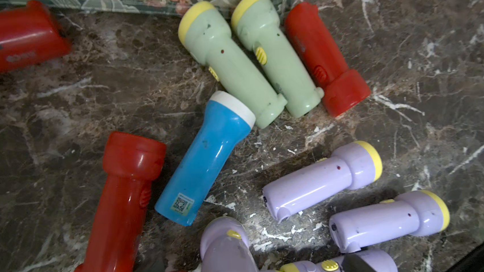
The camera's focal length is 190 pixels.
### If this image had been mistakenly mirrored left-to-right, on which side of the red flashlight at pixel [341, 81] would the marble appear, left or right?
Left

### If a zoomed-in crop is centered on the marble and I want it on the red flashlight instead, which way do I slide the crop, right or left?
Left

